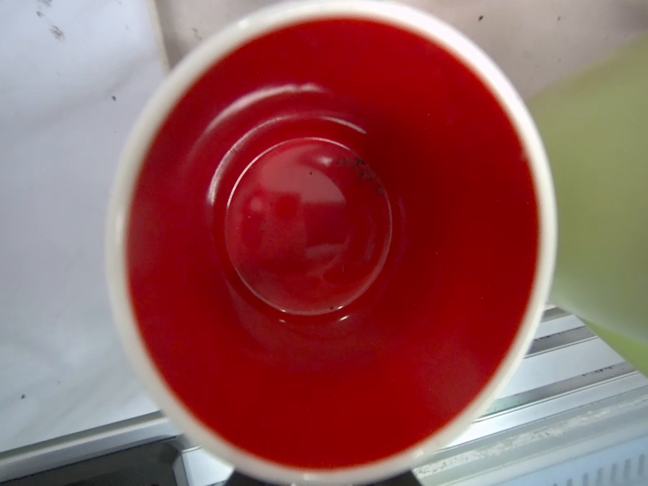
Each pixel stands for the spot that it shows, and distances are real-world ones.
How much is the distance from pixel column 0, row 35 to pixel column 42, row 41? around 1.5 cm
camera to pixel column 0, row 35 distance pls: around 10.3 cm
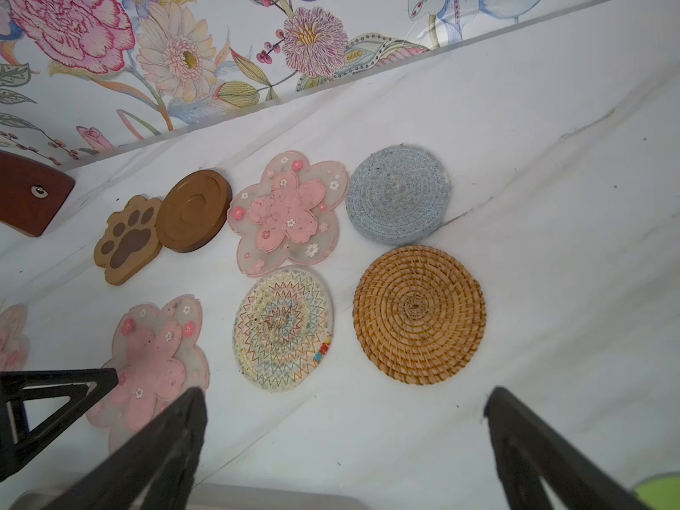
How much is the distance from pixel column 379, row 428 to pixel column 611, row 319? around 18.1 cm
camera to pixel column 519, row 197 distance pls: around 24.8 cm
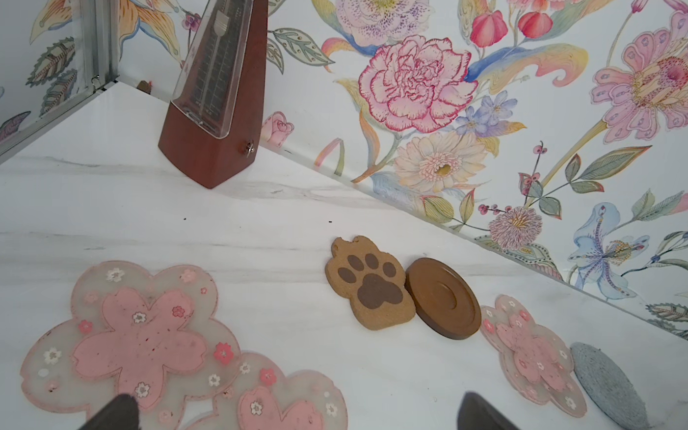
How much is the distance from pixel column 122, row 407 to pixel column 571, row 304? around 69.5 cm
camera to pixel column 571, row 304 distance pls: around 61.2 cm
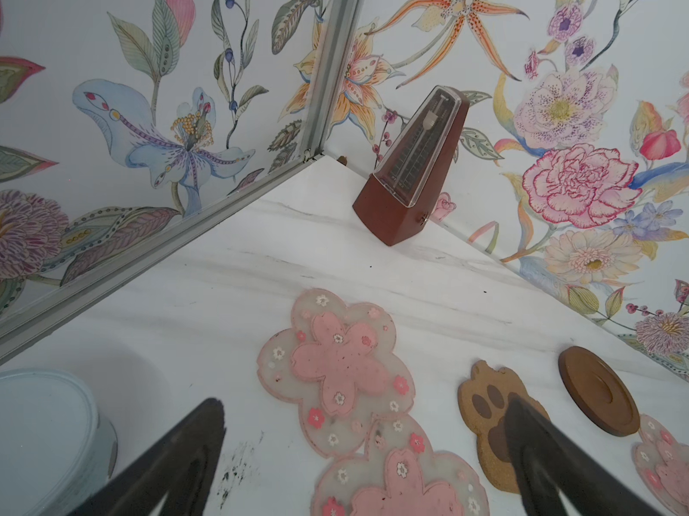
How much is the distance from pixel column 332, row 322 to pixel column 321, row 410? around 8.4 cm
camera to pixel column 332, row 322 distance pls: around 31.9 cm
